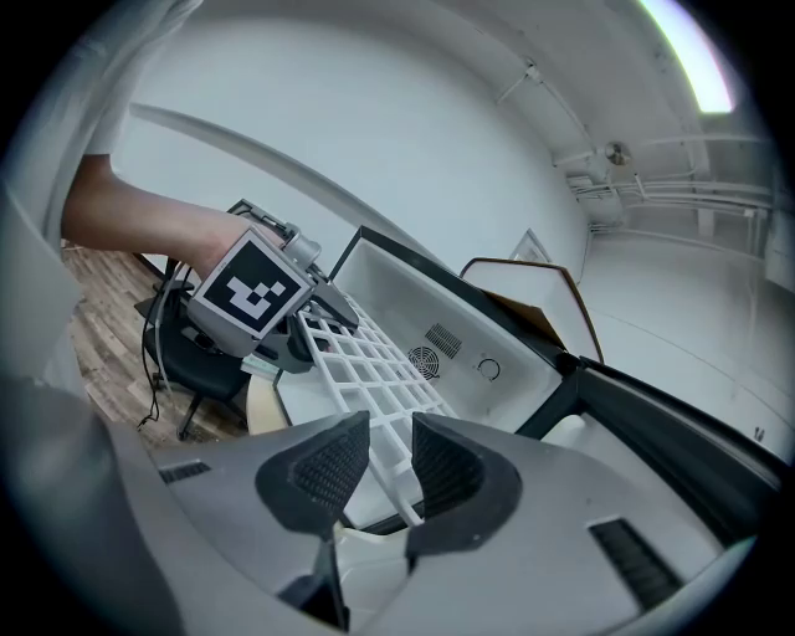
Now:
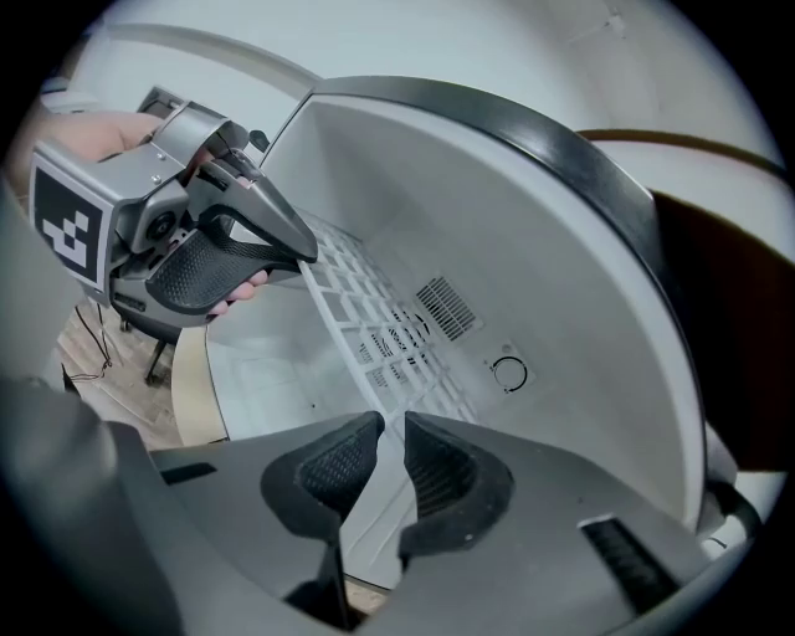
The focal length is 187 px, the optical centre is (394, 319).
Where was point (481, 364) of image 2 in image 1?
[471, 368]
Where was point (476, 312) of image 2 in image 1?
[461, 339]
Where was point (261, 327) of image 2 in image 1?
[319, 374]
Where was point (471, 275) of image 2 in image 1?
[454, 319]
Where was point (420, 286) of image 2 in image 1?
[426, 330]
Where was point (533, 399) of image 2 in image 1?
[507, 380]
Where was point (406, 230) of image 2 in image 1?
[412, 299]
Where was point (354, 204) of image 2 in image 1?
[382, 289]
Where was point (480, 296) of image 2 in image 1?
[461, 329]
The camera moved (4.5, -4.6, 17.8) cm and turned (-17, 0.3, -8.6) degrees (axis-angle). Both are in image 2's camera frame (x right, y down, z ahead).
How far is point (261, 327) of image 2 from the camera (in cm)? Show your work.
In image 1: (319, 374)
Lens distortion: too large to triangulate
Estimated depth ≈ 32.9 cm
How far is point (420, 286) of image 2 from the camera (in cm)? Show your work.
In image 1: (426, 330)
Lens distortion: small
Corrected for the turn = (426, 330) rotated by (17, -0.3, 8.6) degrees = (428, 279)
Disparity in x = 428 - 420 = 8 px, too small to triangulate
Estimated depth ≈ 27.2 cm
